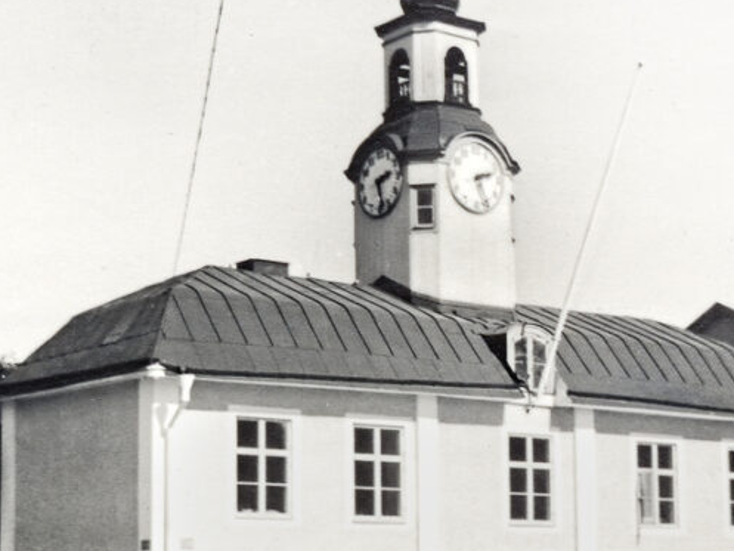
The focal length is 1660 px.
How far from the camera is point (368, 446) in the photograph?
27.3 metres

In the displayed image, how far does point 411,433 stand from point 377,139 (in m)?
6.79

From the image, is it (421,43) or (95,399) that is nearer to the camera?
(95,399)

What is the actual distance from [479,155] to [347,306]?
5.04 meters

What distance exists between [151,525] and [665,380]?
11.1m

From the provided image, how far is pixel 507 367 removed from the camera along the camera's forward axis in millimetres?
29010

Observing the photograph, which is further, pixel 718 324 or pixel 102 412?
pixel 718 324

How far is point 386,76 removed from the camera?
32361mm

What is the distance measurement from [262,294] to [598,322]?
8025mm

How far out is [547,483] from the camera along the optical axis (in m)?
29.2

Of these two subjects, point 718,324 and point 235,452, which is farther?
point 718,324

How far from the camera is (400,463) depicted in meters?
27.4

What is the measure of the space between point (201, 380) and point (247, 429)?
4.03 ft

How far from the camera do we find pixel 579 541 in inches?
1155

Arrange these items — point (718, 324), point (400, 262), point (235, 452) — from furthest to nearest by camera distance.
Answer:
point (718, 324), point (400, 262), point (235, 452)

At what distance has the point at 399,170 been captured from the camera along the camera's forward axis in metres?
31.2

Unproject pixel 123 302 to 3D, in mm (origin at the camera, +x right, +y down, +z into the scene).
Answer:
(-4117, 451, 28107)

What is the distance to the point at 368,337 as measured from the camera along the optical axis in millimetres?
27704

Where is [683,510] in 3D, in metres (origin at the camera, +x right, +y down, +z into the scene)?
(5.91, 4.39, 30.76)

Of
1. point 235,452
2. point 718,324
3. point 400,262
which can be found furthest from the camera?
point 718,324

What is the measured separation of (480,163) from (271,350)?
285 inches

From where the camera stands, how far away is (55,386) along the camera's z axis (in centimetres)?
2698

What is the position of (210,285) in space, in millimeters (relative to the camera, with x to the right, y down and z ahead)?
(-2591, 173, 27525)
